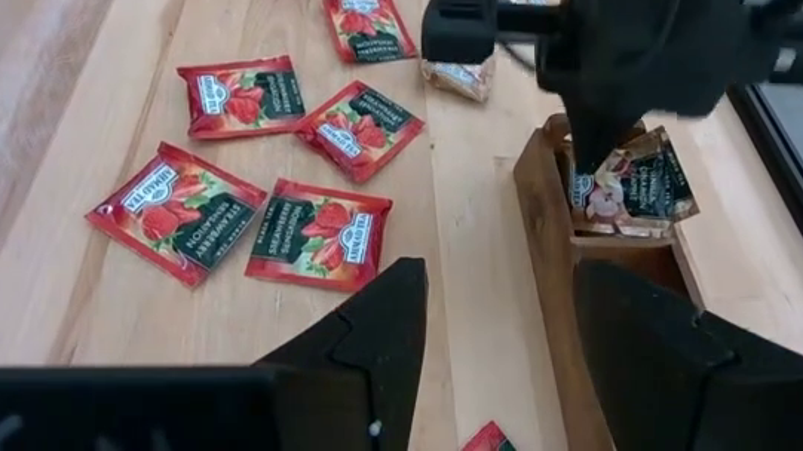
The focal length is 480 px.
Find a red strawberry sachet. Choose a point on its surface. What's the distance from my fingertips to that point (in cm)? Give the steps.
Where the fingertips would meet: pixel (500, 267), depth ≈ 10.9 cm
Red strawberry sachet: pixel (245, 100), depth ≈ 32.4 cm
Ahead = object depth - fingertip depth = 32.4 - 10.9 = 21.5 cm
Right of the fingertips ≈ -15.2 cm
Down from the fingertips ≈ -7.6 cm
Straight-line distance = sqrt(ahead^2 + right^2 + down^2) = sqrt(21.5^2 + (-15.2)^2 + (-7.6)^2) = 27.4 cm
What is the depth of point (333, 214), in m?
0.296
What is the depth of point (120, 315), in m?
0.243
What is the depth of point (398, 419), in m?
0.076
